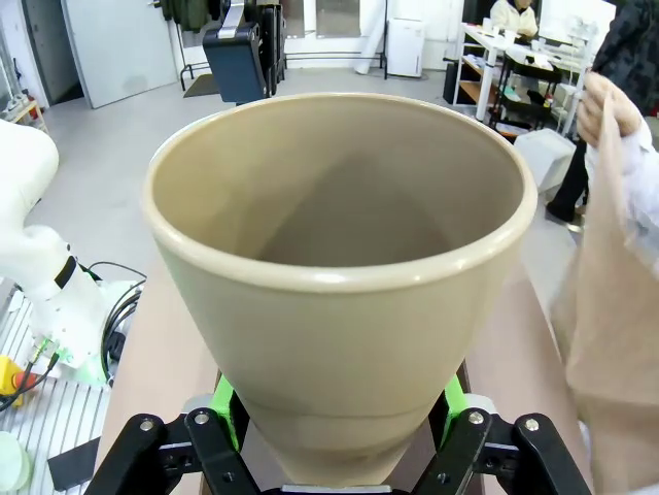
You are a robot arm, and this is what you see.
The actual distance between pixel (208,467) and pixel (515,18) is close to 361 cm.
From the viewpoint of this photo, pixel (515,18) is 248 cm away.
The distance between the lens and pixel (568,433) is 36 cm.
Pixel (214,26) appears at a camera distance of 307 cm.
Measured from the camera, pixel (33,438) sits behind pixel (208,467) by 39 cm.
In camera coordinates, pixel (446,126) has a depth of 10 cm.
